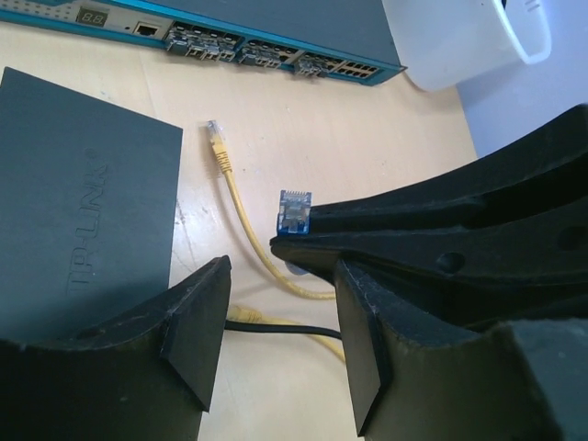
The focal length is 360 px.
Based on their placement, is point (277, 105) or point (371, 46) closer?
point (277, 105)

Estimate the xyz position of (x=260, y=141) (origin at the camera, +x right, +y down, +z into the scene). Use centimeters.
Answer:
(-3.2, -7.6, 32.2)

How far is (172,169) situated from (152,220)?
38 mm

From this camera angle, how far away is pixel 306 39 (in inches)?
12.85

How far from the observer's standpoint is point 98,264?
0.196 m

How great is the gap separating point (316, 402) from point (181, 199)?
203 mm

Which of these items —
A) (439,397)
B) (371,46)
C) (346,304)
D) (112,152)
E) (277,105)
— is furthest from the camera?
(371,46)

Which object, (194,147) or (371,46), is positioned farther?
(371,46)

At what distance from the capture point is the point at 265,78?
341 mm

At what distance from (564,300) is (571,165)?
37 millimetres

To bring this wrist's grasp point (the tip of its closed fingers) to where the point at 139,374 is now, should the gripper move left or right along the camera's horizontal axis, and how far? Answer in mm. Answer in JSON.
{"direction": "left", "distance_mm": 22}

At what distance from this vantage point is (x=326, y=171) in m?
0.374

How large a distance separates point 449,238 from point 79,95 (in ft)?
0.697

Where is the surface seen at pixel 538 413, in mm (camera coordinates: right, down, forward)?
(21, 16, 30)

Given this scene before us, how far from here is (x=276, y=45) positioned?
1.032 feet

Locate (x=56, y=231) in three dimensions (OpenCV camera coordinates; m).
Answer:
(-0.125, 0.003, 0.186)

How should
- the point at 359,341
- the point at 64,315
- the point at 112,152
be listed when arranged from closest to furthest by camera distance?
the point at 359,341 → the point at 64,315 → the point at 112,152

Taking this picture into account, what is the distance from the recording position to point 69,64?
22.9 centimetres

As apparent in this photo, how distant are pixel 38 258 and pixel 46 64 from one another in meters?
0.126

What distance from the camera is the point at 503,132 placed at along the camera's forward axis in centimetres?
65.8

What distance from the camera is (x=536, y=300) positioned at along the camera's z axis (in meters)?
0.100

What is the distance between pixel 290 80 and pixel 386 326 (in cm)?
33.5

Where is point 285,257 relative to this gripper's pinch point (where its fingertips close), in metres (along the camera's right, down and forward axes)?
(0.001, -0.002, 0.013)

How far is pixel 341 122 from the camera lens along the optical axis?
0.406 metres

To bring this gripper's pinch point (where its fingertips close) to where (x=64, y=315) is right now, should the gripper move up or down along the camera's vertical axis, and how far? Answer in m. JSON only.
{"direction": "down", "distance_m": 0.029}

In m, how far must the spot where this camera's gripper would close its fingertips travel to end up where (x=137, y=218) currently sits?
0.113

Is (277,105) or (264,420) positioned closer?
(264,420)
